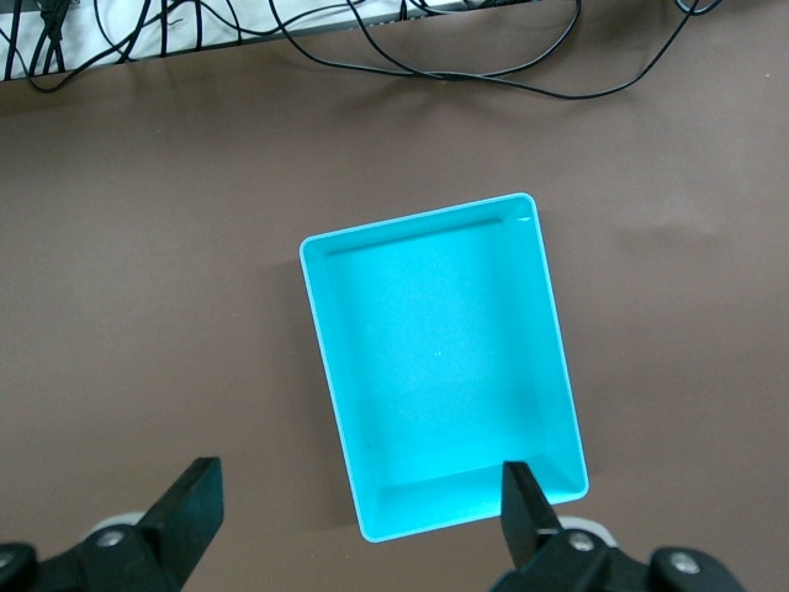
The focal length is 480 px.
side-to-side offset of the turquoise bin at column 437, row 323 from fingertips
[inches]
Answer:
2.5 inches right.
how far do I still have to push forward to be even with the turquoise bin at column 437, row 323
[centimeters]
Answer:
Roughly 41.7 centimeters.
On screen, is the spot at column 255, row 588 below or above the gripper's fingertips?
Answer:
Below.
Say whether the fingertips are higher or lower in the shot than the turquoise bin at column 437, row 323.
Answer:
Lower.
